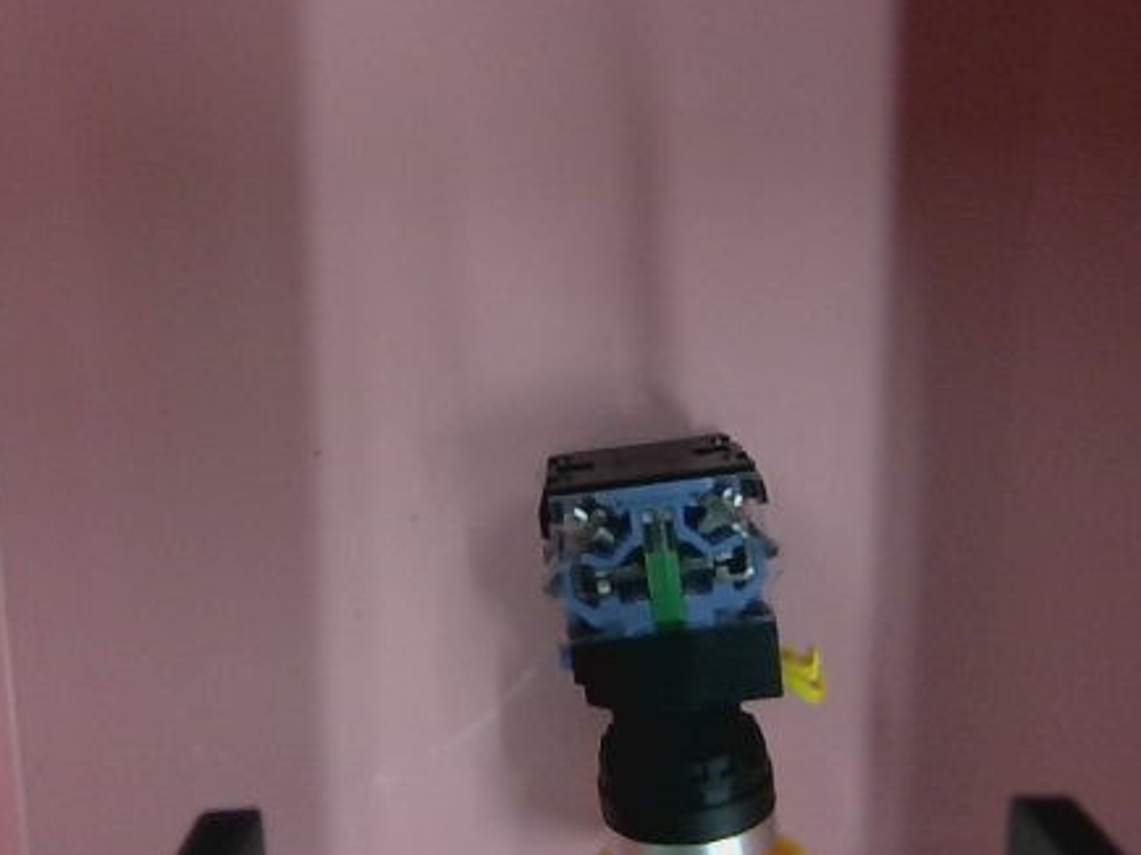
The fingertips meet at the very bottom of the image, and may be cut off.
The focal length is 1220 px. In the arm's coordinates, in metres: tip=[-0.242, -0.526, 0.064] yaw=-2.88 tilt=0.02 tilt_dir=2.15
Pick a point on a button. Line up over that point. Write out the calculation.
Button: pixel (662, 680)
Going straight down, the gripper lands at: (613, 730)
Gap right in the picture ≈ 0.007 m
Gap up in the picture ≈ 0.010 m
Picture right, in the arm's axes = (cos(yaw), sin(yaw)) = (cos(-2.88), sin(-2.88)) = (-0.966, -0.259)
Picture up, in the arm's axes = (-sin(yaw), cos(yaw)) = (0.259, -0.966)
Move = gap right × picture right + gap up × picture up = 0.007 × (-0.966, -0.259) + 0.010 × (0.259, -0.966) = (-0.004, -0.011) m
Target = tip + move = (-0.242, -0.526) + (-0.004, -0.011) = (-0.246, -0.537) m
Distance to move = √((-0.004)² + (-0.011)²) = 0.012 m
Lined up to begin with (within 0.02 m)? 0.012 < 0.02, so yes
